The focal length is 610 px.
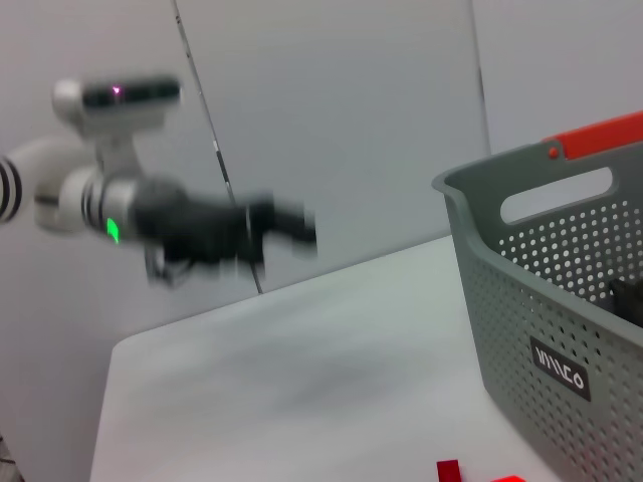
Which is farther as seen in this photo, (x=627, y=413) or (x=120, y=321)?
(x=120, y=321)

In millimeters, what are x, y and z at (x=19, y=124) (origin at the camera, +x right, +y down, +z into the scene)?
(-390, -151, 778)

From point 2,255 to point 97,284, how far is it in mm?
125

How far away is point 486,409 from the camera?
1.734ft

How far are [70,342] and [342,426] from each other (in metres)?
0.490

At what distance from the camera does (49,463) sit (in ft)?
3.015

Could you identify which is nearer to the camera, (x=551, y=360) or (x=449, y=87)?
(x=551, y=360)

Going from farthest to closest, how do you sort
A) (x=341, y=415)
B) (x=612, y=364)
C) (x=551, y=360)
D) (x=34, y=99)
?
(x=34, y=99) > (x=341, y=415) > (x=551, y=360) > (x=612, y=364)

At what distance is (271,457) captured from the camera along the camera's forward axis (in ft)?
1.774

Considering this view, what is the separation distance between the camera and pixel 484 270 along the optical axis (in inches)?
17.22

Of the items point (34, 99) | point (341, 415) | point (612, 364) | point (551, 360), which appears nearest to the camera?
point (612, 364)

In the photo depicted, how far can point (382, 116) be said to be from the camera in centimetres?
86.7

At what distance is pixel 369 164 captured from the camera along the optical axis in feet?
2.903

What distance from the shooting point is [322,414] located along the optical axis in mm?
581

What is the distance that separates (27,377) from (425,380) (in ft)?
1.943

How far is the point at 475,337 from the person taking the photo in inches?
20.07

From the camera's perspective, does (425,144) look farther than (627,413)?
Yes

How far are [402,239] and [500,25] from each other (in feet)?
1.078

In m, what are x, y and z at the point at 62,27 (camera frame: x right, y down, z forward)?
(-0.325, -0.265, 0.754)

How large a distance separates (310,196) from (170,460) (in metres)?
0.430

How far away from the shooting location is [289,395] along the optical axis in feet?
2.053

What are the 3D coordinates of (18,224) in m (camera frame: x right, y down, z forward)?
(-0.405, -0.025, 0.804)

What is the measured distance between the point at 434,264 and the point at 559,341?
485mm
